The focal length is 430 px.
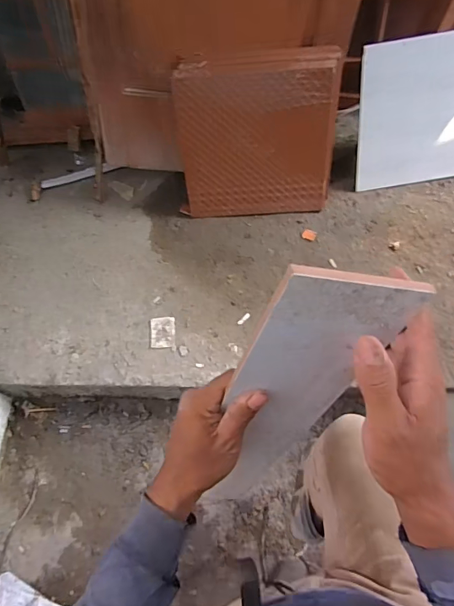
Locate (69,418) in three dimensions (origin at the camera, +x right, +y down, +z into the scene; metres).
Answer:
(-0.588, 0.428, 1.630)

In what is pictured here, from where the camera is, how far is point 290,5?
1.32 m

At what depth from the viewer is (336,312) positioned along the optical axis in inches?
12.03

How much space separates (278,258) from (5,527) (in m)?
1.34

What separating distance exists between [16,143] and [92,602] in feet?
6.85

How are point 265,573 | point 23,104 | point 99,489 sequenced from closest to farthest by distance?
point 265,573 → point 99,489 → point 23,104

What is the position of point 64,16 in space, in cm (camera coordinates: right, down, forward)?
(-52.2, -91.9, 137.4)

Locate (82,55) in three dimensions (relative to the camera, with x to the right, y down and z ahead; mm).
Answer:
(-473, -809, 1404)

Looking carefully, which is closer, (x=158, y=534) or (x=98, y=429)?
(x=158, y=534)

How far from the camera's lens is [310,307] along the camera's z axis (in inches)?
11.89

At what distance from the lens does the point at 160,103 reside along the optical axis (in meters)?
1.52

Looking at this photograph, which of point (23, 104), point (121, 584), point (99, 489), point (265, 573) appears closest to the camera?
point (121, 584)

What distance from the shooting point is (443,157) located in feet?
5.62

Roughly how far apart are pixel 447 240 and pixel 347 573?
4.392 feet

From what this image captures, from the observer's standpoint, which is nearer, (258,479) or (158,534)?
(158,534)

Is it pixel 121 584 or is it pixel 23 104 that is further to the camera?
pixel 23 104

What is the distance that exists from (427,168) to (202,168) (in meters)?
0.93

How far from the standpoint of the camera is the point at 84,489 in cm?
156.0

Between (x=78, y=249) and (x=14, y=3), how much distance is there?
0.97 meters

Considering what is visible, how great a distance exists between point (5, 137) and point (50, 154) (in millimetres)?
226

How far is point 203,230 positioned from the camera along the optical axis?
5.517 feet

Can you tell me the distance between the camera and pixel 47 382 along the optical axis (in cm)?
149.2

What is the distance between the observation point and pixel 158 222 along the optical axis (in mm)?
1723
